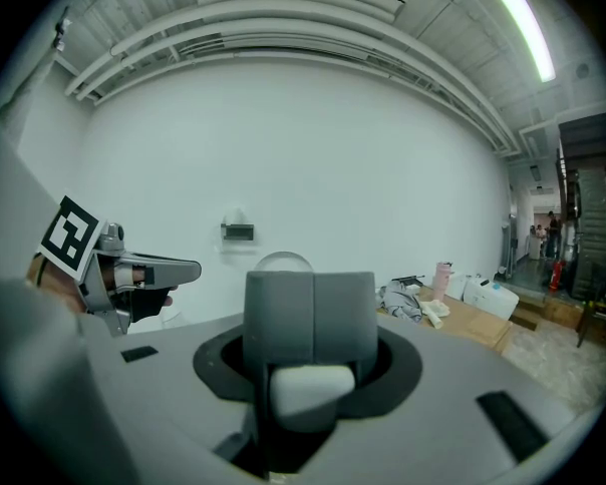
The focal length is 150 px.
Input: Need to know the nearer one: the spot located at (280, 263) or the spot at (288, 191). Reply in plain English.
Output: Comparing the spot located at (280, 263) and the spot at (288, 191), the smaller distance from the camera belongs to the spot located at (280, 263).
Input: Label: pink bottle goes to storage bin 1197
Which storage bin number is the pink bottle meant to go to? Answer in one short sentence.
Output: The pink bottle goes to storage bin 1197.
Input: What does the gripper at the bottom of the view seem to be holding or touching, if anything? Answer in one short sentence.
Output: The gripper does not appear to be holding any object.
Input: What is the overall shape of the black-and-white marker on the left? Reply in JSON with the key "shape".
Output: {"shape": "square"}
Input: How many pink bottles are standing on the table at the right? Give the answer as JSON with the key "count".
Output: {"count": 1}
